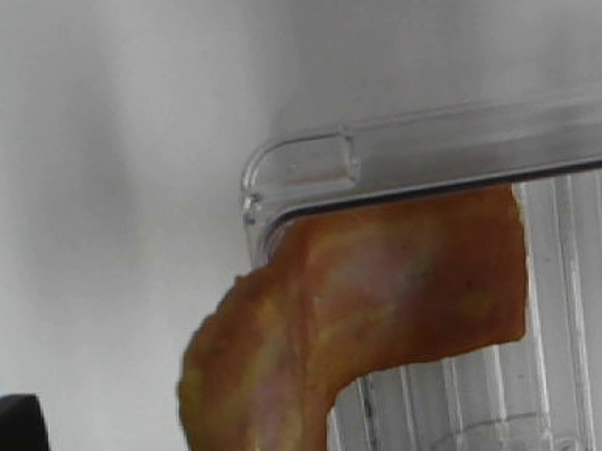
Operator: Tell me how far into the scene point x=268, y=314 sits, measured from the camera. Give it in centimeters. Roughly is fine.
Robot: 12 cm
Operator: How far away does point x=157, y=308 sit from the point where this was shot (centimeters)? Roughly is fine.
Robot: 19 cm
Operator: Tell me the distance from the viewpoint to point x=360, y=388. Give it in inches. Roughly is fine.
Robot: 8 in
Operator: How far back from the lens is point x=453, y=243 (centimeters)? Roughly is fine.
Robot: 18 cm
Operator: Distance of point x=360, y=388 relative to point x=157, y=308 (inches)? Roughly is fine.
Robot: 2 in
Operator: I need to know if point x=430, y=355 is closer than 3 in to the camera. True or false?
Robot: false
